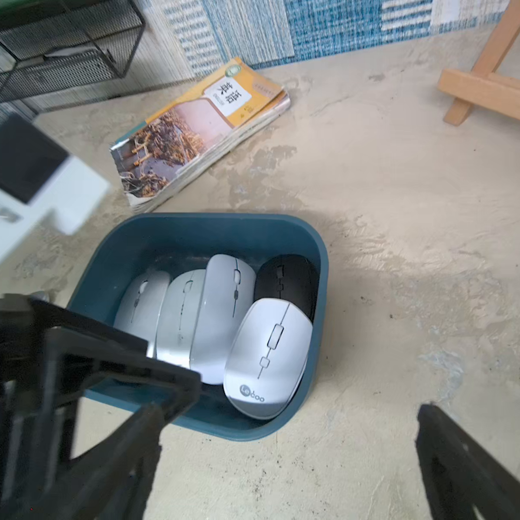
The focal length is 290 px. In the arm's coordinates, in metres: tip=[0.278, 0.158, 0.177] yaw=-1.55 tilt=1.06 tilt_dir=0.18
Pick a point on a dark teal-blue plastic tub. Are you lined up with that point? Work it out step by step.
Dark teal-blue plastic tub: at (211, 218)
Going straight down, the gripper lands at: (346, 446)
Error right in the picture: about -0.103 m
Error up in the picture: about 0.173 m
Picture right, in the arm's axes = (cos(yaw), sin(yaw)) = (cos(-1.55), sin(-1.55)) = (0.021, -1.000)
Picture up, in the arm's axes = (-sin(yaw), cos(yaw)) = (1.000, 0.021)
Move = error right * picture right + error up * picture up = -0.103 * (0.021, -1.000) + 0.173 * (1.000, 0.021) = (0.171, 0.107) m
New position = tip + move = (0.278, 0.158) + (0.171, 0.107) = (0.449, 0.265) m
Distance to move = sqrt(0.171^2 + 0.107^2) = 0.202 m
Lined up (within 0.02 m)? 0.202 >= 0.02, so no
